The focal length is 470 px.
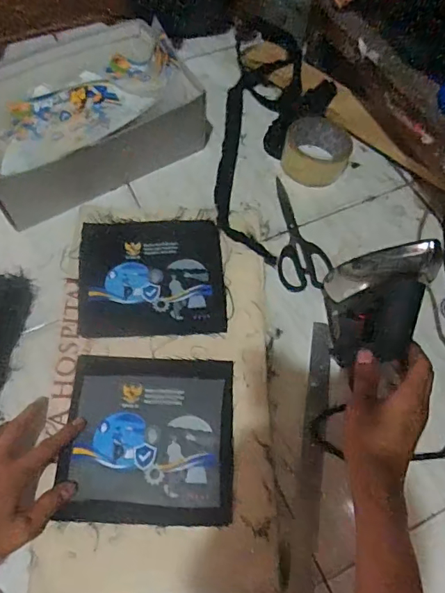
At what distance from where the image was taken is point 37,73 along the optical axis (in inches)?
25.87

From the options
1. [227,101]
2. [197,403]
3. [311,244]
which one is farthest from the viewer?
[227,101]

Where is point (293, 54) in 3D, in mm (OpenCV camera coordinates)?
(117, -402, 773)

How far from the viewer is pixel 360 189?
700mm

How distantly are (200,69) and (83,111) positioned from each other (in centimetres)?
23.0

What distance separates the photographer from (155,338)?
556mm

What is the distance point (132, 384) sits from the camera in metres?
0.53

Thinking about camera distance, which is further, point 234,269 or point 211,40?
point 211,40

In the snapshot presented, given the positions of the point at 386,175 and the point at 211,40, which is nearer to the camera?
the point at 386,175

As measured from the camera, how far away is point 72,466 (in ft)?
1.59

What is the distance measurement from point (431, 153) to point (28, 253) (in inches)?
21.31

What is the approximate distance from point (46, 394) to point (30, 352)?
0.194 feet

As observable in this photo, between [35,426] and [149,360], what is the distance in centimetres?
13.7

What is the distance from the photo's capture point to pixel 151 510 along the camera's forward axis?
1.554ft

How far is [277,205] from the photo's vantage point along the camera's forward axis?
0.67 metres

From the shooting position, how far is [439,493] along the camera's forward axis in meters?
0.50

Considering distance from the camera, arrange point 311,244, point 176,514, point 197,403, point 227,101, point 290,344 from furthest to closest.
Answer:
point 227,101 → point 311,244 → point 290,344 → point 197,403 → point 176,514

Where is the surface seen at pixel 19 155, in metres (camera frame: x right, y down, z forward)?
(-0.281, -0.196, 0.646)

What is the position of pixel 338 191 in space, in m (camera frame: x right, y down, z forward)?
(0.174, -0.156, 0.695)

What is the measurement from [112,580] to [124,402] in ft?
0.56

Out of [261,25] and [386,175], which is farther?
[261,25]

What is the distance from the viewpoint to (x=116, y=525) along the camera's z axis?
467 millimetres

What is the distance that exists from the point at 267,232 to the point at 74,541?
1.416 ft
